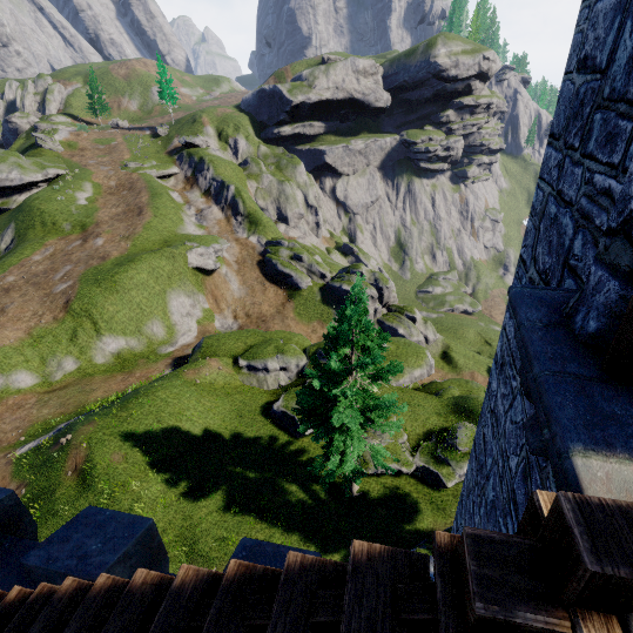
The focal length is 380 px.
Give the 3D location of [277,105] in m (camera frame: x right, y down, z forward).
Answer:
(-6.79, -37.48, 65.35)

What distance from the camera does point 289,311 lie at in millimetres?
41793

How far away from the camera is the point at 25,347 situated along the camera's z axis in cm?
2992

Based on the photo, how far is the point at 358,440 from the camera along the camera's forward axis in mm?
17038

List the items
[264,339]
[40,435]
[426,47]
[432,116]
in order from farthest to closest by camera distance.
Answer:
1. [432,116]
2. [426,47]
3. [264,339]
4. [40,435]

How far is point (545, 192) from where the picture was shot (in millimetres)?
4183

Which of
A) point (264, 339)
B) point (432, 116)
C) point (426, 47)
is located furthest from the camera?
point (432, 116)

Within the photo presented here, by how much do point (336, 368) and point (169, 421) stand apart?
12.8 meters

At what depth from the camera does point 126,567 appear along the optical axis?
19.8 ft

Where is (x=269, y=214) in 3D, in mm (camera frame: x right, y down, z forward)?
(-7519, -16574, 60064)

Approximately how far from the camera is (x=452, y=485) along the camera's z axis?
21.0 m

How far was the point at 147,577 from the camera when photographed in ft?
7.65

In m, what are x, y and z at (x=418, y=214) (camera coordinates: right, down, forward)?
(20.64, -20.72, 75.27)

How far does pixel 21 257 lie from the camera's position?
38.0 m

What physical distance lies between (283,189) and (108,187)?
25.2m

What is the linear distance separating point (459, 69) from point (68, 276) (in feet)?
230

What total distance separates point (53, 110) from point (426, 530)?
91.3 metres

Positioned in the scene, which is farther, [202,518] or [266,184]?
[266,184]

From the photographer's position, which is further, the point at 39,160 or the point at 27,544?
the point at 39,160

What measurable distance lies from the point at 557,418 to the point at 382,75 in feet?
278

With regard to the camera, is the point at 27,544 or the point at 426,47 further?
the point at 426,47

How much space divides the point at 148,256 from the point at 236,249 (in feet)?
40.0

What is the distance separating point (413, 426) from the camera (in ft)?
79.7
